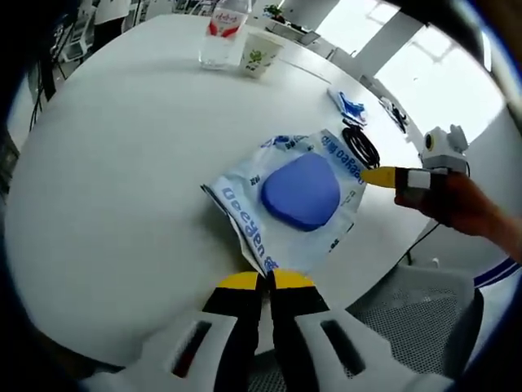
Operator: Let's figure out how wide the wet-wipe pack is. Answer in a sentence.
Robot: It measures about 13 centimeters.
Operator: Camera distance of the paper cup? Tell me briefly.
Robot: Approximately 20 centimeters.
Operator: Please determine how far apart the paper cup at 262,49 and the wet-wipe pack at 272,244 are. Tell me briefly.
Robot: Roughly 28 centimeters in a straight line.
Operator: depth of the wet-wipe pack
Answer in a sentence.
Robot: That's 13 centimeters.
